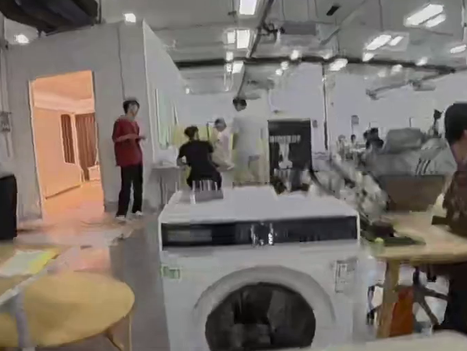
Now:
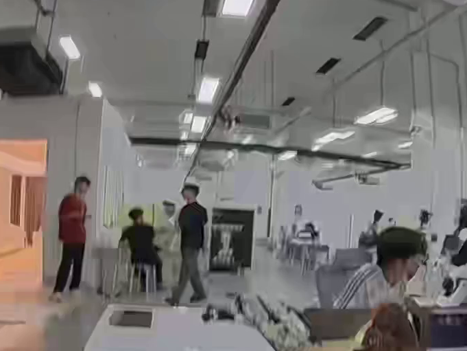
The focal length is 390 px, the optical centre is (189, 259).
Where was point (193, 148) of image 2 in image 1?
[240, 66]
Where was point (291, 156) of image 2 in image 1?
[342, 66]
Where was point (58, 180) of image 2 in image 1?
[107, 108]
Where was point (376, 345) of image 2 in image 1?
[458, 204]
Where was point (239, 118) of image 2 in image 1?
[284, 28]
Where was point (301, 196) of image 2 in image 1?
[356, 107]
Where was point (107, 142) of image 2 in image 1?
[152, 64]
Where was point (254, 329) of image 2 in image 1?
[330, 196]
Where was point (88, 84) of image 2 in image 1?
[123, 14]
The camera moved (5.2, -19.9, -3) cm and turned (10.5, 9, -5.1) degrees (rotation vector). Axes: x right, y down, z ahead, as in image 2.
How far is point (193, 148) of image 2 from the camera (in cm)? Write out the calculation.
Match in image 1: (240, 66)
Lens distortion: too large to triangulate
Depth ≈ 816.1 cm
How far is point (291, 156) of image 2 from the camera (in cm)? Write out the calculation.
Match in image 1: (342, 66)
Lens distortion: too large to triangulate
Depth ≈ 772.9 cm
